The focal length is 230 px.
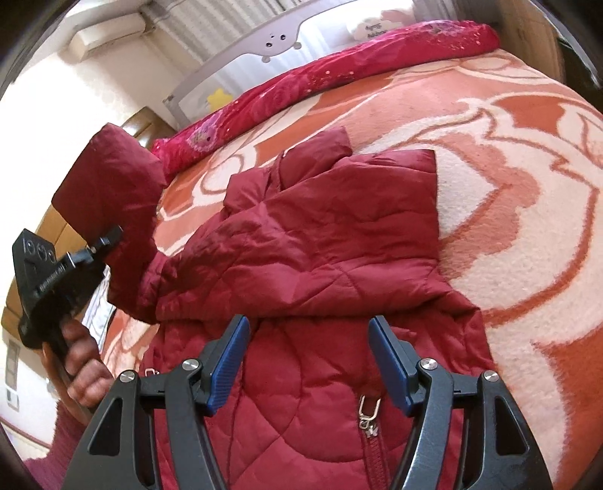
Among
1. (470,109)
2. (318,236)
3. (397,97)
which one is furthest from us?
(397,97)

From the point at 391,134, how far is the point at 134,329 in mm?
722

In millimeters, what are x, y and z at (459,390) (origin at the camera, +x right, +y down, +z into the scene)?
(56, 49, 61)

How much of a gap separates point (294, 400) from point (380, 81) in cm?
78.2

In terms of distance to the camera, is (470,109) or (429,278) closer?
(429,278)

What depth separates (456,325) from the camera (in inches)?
5.38

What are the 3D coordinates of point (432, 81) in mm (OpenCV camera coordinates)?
(319, -448, 396)

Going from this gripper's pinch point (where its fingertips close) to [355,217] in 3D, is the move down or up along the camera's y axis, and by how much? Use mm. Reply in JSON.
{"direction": "up", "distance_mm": 77}

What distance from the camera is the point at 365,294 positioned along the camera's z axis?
17.7 centimetres

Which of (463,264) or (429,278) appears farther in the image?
(463,264)

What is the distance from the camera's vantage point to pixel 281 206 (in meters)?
0.28

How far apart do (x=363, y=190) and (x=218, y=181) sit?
0.56 metres

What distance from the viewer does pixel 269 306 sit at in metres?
0.21

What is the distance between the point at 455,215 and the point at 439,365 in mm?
208

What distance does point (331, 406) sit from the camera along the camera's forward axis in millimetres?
150

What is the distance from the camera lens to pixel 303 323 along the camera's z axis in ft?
0.67

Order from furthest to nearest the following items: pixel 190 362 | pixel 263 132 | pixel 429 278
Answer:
1. pixel 263 132
2. pixel 429 278
3. pixel 190 362

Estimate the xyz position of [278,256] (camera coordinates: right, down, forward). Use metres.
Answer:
(-0.029, -0.002, 0.240)

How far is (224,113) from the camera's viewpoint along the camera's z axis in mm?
833

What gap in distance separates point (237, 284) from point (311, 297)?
0.09 m

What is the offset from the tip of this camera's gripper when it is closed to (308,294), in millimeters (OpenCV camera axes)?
(0, -5, 69)

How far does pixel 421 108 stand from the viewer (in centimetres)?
35.2

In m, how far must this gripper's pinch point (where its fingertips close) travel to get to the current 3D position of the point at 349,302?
0.06

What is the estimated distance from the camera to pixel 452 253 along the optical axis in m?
0.20

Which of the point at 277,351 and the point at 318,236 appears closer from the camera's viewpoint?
the point at 277,351

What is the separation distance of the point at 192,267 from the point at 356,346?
0.25 metres

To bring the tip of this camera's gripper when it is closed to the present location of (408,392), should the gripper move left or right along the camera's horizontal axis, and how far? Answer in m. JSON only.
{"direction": "right", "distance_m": 0.034}
